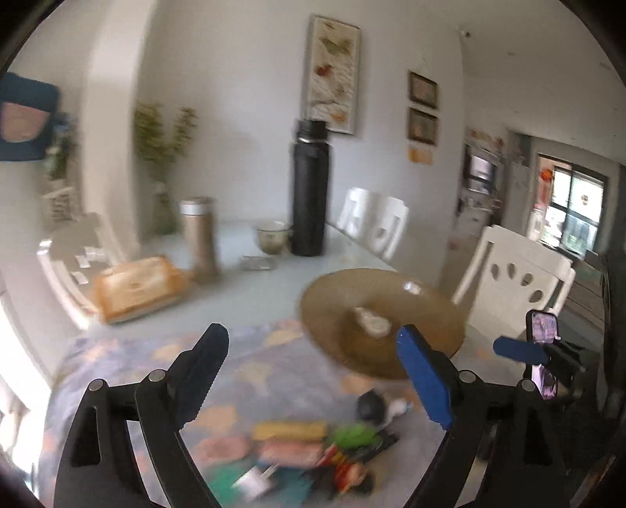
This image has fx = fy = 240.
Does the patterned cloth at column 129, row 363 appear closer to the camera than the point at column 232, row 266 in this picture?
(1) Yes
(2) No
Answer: 1
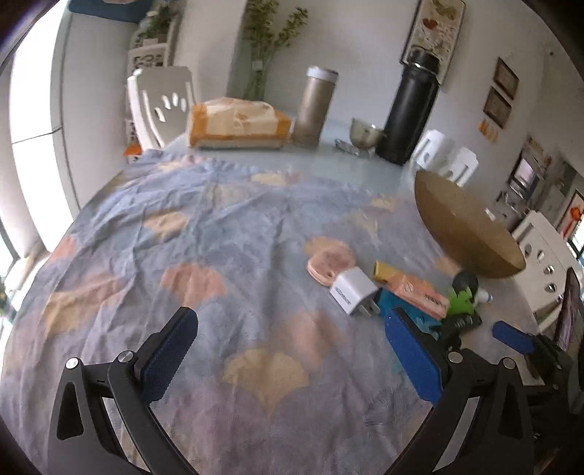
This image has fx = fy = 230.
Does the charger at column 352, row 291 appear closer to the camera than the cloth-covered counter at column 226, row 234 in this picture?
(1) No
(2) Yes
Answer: 2
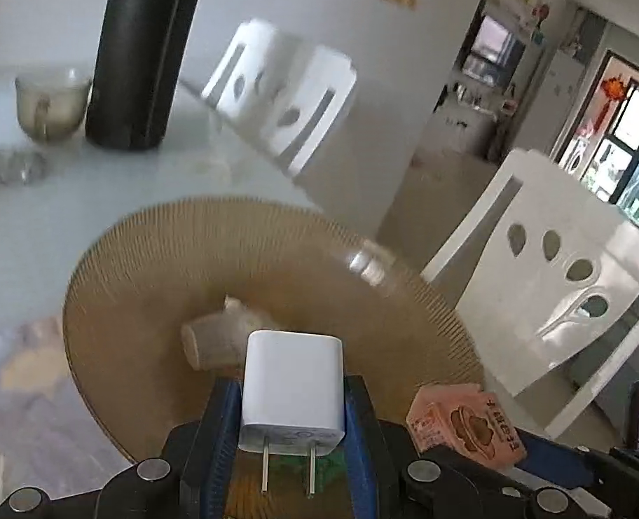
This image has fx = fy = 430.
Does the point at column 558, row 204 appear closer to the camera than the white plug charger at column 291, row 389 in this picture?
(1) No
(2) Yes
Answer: 1
